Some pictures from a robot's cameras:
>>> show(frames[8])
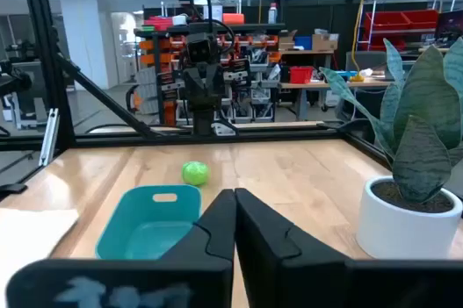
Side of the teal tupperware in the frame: left.
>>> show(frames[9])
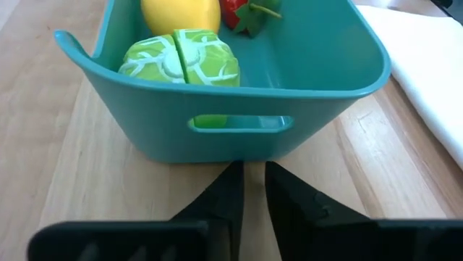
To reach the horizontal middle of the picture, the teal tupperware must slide left.
